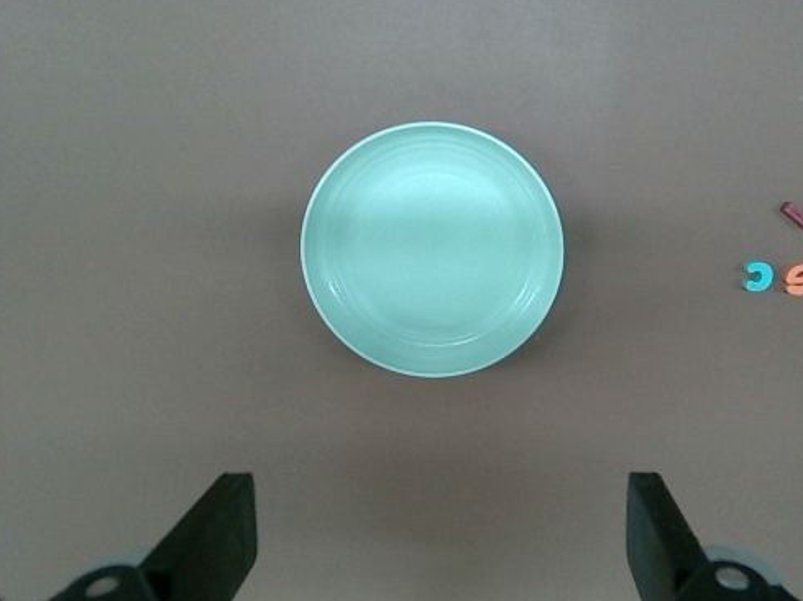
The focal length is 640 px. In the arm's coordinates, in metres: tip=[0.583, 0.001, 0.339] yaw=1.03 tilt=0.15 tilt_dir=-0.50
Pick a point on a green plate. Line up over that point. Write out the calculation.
Green plate: at (434, 250)
Where the gripper would land: (466, 221)
Error right in the picture ≈ -0.025 m
Error up in the picture ≈ -0.022 m
Picture right, in the arm's axes = (cos(yaw), sin(yaw)) = (cos(1.03), sin(1.03)) = (0.515, 0.857)
Picture up, in the arm's axes = (-sin(yaw), cos(yaw)) = (-0.857, 0.515)
Move = error right * picture right + error up * picture up = -0.025 * (0.515, 0.857) + (-0.022) * (-0.857, 0.515) = (0.006, -0.033) m
Target = tip + move = (0.583, 0.001) + (0.006, -0.033) = (0.589, -0.032) m
Distance to move = sqrt(0.006^2 + (-0.033)^2) = 0.034 m
Already lined up (within 0.02 m)? 0.034 >= 0.02, so no
